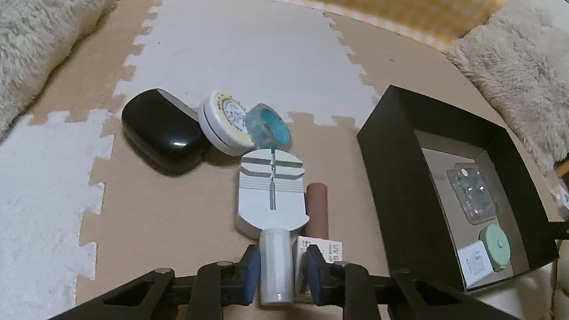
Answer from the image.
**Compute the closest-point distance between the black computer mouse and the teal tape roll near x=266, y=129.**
3.1 cm

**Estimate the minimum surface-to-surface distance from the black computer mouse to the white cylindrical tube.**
7.1 cm

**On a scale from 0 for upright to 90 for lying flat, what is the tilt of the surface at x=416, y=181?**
0 degrees

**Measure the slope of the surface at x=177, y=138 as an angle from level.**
17 degrees

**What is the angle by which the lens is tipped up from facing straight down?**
39 degrees

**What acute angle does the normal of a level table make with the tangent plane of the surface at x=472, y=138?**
3 degrees

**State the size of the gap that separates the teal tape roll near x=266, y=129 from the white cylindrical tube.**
7.0 cm

